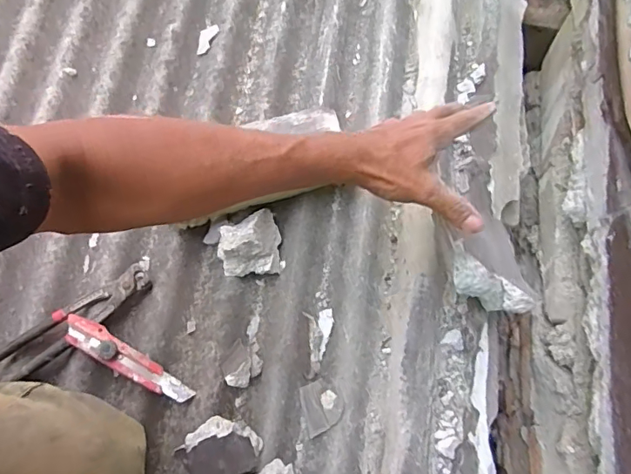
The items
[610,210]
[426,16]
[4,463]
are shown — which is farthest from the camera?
[426,16]

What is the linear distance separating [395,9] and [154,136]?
51.0 centimetres

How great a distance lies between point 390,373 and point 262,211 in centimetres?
23.9

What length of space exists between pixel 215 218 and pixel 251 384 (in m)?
0.203

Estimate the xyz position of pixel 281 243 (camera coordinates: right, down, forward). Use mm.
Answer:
(-42, 8, 608)

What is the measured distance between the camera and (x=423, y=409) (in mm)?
534

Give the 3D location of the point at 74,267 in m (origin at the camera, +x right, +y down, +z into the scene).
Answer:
(-0.304, 0.039, 0.608)

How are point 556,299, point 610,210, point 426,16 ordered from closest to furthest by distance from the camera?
1. point 610,210
2. point 556,299
3. point 426,16

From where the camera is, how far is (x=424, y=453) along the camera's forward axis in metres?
0.526

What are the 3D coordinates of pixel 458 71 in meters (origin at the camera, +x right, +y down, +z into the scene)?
(0.194, -0.226, 0.689)

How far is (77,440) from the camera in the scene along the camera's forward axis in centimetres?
42.1

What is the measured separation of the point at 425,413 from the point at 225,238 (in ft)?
0.955

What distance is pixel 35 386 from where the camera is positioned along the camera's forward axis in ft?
1.566

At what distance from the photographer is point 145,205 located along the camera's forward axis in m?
0.355

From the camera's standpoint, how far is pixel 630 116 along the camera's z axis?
1.668 ft

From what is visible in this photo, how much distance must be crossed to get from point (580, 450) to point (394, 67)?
1.690 ft

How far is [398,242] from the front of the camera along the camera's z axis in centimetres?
61.7

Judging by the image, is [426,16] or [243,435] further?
[426,16]

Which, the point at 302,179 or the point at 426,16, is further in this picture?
the point at 426,16

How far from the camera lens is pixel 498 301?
0.521m

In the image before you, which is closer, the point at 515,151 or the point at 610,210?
the point at 610,210

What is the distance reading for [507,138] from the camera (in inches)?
25.68

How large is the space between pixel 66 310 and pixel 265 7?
0.510 meters
